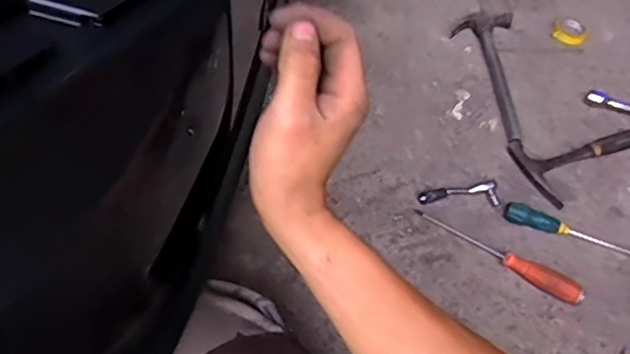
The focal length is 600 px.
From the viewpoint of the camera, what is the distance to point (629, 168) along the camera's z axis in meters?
1.08

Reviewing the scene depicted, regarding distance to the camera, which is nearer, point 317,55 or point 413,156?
point 317,55

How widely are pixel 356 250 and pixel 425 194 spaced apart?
63.6 cm

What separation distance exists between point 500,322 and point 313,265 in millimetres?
613

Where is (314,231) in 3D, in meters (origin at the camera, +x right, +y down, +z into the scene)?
(-0.001, 0.033, 0.374)

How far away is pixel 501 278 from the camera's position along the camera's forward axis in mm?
945

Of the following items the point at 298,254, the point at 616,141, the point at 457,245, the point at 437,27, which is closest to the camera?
the point at 298,254

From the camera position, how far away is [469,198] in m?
1.01

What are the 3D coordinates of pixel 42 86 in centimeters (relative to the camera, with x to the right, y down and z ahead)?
(-18.5, -6.1, 38.9)

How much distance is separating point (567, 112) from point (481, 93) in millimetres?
156

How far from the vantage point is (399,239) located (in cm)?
97.2

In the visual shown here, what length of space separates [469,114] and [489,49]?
16.4 centimetres

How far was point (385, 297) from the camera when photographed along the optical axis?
388 millimetres

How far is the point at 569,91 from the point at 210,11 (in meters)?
0.96

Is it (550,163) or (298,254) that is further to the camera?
(550,163)

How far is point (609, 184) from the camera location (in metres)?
1.06

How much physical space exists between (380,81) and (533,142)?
28.9cm

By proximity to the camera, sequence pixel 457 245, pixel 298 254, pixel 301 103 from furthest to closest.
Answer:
pixel 457 245 → pixel 298 254 → pixel 301 103

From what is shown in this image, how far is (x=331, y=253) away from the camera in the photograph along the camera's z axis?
1.242 ft

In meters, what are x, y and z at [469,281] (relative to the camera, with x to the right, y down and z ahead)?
(0.228, 0.156, 0.939)

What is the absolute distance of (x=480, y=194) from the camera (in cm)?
101.1

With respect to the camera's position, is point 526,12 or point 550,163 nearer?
point 550,163

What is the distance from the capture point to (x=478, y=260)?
95.6cm
